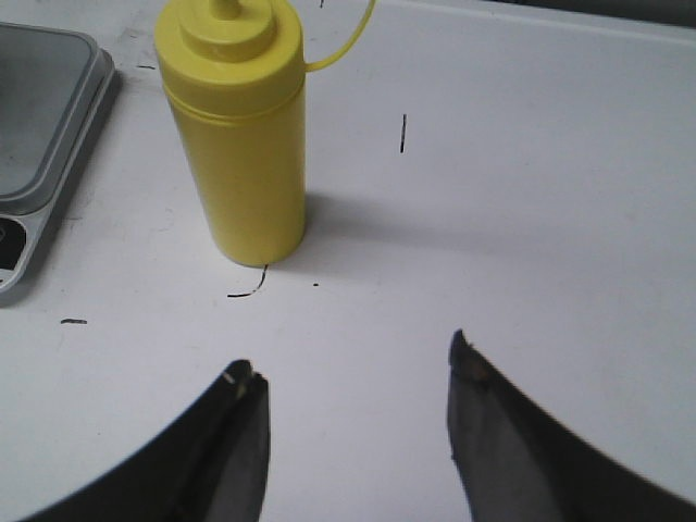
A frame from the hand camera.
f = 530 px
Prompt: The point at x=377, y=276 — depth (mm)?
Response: about 355 mm

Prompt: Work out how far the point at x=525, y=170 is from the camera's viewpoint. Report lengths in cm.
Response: about 40.4 cm

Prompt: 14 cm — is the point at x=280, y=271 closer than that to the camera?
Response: no

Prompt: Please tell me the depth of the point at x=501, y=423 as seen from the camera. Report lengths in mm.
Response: about 83 mm

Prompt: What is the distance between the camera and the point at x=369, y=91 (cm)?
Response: about 43.2 cm

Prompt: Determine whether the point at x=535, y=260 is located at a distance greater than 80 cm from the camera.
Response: no

